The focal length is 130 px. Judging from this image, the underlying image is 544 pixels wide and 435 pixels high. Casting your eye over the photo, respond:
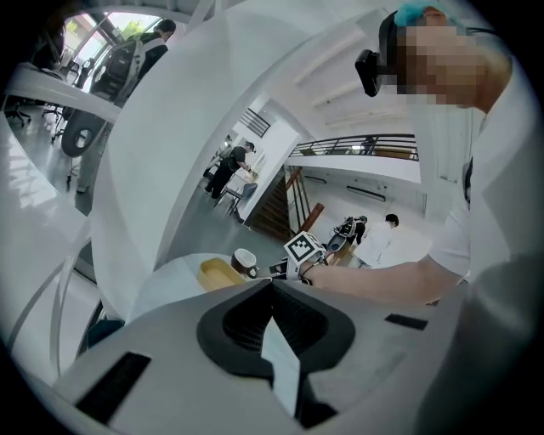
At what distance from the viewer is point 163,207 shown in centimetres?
22.4

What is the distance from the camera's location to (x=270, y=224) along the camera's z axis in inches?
125.10

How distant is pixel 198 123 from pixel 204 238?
152.6 cm

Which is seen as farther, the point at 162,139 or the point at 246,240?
the point at 246,240

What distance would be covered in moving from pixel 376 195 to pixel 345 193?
101.7 cm

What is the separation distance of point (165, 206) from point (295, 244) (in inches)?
12.27

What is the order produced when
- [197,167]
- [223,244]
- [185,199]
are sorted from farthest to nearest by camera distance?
[223,244], [185,199], [197,167]

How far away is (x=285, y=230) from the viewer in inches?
133.28

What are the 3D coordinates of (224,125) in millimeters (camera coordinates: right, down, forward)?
(-112, -220, 258)

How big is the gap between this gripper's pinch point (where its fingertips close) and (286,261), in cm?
22.1

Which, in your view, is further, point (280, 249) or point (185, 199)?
point (280, 249)

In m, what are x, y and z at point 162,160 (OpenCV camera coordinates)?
(-0.209, -0.110, 0.191)

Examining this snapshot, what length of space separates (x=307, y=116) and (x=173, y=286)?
7057 mm

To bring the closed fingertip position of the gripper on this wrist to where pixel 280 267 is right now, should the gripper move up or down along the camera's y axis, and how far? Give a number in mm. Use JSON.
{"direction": "down", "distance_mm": 80}

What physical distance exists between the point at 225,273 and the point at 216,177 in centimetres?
273.2

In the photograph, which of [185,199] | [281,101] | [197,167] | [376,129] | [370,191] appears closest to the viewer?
[197,167]

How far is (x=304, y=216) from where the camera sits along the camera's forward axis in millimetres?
3446

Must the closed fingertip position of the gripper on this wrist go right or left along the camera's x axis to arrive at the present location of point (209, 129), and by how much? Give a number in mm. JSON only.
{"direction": "left", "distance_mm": 126}

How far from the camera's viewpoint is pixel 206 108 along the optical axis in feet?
0.600

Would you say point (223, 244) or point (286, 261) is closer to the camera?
point (286, 261)

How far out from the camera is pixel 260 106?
4674mm

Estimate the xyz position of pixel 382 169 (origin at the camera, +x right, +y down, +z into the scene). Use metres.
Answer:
(2.234, -0.971, 2.038)

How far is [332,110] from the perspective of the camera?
4408mm

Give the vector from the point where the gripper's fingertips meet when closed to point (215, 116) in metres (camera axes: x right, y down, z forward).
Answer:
(-0.114, -0.245, 0.086)

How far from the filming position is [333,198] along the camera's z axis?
3864 mm

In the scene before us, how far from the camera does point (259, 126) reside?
504.0cm

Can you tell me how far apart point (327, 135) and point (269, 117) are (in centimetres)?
283.8
